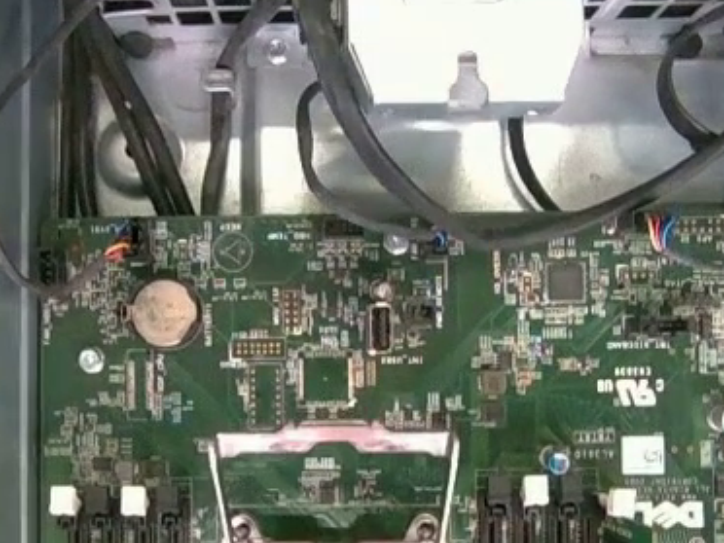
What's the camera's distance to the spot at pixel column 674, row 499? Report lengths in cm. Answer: 23.7 cm
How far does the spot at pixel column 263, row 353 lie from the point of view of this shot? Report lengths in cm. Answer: 23.5 cm
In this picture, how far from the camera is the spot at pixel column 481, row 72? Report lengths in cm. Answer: 16.2 cm
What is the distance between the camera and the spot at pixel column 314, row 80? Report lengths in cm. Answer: 25.7 cm
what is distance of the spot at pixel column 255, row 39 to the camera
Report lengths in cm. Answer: 25.4 cm
